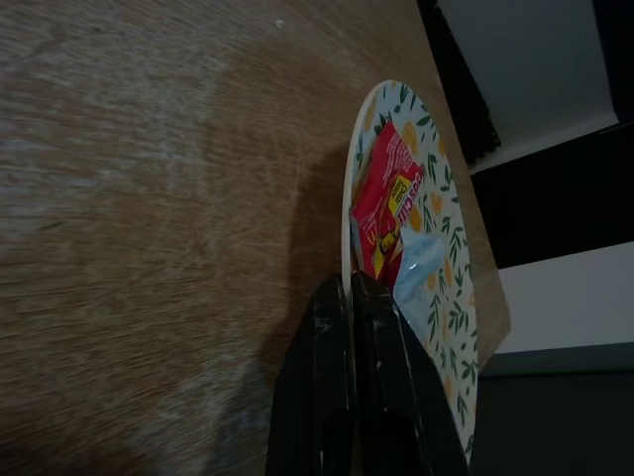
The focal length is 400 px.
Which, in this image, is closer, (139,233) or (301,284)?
(139,233)

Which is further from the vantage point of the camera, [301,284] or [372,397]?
[301,284]

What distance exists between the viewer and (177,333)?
9.7cm

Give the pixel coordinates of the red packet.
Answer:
(383, 202)

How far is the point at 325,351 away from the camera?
0.076 metres

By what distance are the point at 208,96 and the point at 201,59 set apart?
14 mm

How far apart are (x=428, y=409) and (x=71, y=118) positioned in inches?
3.89

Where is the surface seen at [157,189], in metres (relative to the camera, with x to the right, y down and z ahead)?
(-0.042, -0.013, 0.105)

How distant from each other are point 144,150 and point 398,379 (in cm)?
8.5

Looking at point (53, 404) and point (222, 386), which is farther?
point (222, 386)

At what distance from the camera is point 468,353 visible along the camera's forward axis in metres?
0.228

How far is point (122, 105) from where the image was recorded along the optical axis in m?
0.105

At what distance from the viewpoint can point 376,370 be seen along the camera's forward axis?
7.1cm

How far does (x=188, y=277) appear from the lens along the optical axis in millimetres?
104

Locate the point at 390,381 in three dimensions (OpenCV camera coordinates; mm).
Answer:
(13, 25, 70)

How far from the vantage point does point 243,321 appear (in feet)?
0.373

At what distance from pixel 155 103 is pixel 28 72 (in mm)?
31

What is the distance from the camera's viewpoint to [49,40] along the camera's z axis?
0.094 meters
